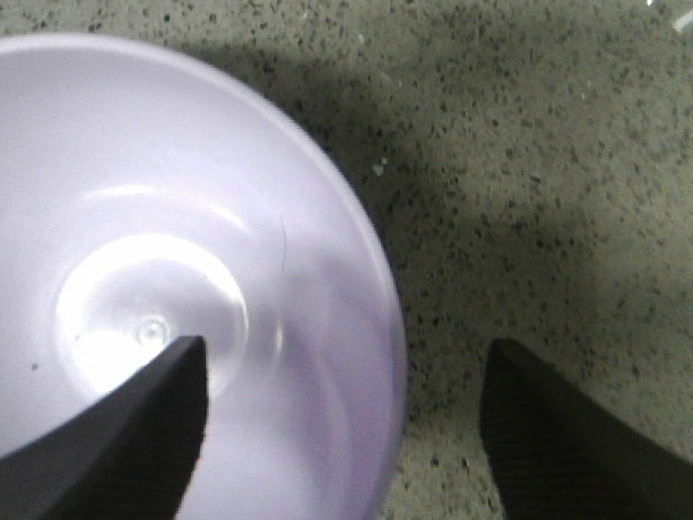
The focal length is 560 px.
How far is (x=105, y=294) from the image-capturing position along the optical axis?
16.4 centimetres

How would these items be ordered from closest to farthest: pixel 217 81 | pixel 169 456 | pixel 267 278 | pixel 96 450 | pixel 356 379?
pixel 96 450 < pixel 169 456 < pixel 217 81 < pixel 356 379 < pixel 267 278

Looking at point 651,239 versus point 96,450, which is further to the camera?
point 651,239

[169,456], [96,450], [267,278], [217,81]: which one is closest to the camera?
[96,450]

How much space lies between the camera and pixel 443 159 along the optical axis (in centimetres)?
17.5

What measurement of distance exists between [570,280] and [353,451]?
90 millimetres

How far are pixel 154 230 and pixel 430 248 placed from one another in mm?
83

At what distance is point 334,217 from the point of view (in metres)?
0.13

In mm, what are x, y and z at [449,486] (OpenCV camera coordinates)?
(32, 71, 179)

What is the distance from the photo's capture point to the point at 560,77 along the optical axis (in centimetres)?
17.6

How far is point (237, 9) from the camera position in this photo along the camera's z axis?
16.5 centimetres

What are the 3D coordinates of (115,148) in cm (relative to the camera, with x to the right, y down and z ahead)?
(-6.0, -2.9, 14.6)

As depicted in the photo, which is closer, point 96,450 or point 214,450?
point 96,450

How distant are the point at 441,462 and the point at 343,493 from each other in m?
0.06

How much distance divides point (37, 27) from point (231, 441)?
0.13 m

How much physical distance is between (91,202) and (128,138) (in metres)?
0.02

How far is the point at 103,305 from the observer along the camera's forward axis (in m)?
0.16

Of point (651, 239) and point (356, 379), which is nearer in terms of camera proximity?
point (356, 379)

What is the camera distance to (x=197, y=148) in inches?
5.66

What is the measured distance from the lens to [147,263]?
16.4cm

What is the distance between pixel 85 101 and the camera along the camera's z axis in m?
0.13

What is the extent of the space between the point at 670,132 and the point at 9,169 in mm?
191

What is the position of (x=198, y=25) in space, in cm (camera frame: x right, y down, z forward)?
(-4.4, -7.0, 16.5)
